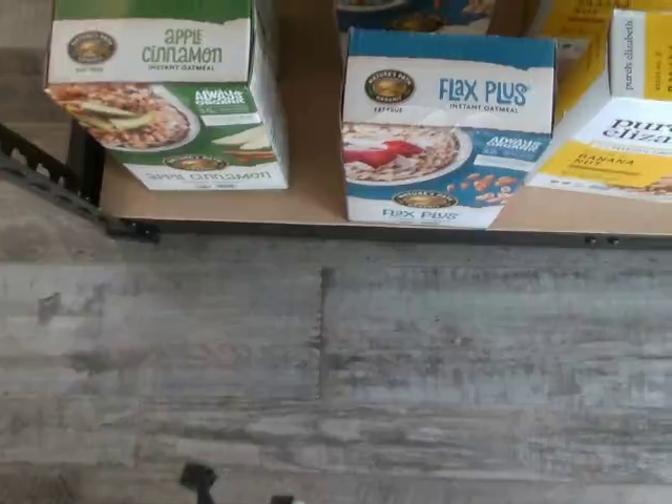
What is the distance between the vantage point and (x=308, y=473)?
0.615 metres

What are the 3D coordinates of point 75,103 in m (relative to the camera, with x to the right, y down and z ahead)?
(-0.168, -0.099, 0.396)

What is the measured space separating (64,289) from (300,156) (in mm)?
286

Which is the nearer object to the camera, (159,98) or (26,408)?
(159,98)

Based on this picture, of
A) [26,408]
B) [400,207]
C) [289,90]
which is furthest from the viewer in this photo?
[26,408]

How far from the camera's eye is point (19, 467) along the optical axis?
24.77 inches

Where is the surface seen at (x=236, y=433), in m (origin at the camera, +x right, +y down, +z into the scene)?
(-0.106, 0.166, 0.623)

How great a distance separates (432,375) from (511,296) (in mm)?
112

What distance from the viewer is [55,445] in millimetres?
631

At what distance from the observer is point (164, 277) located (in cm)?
65.0

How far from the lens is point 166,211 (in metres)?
0.577

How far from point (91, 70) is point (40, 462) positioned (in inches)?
16.74

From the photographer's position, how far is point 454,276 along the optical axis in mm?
637

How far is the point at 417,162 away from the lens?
42.3 cm

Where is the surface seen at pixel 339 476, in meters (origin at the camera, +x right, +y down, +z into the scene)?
(-0.005, 0.205, 0.613)

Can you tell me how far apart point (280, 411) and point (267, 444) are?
3.4 centimetres

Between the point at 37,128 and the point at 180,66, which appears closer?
the point at 180,66

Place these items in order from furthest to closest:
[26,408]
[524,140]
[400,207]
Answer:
[26,408] > [400,207] > [524,140]

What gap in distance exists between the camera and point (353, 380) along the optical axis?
62.5 centimetres

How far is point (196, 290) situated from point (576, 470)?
0.410 meters

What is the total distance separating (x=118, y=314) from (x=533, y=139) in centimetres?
45.7

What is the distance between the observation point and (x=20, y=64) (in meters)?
0.688

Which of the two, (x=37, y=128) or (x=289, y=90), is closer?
(x=289, y=90)
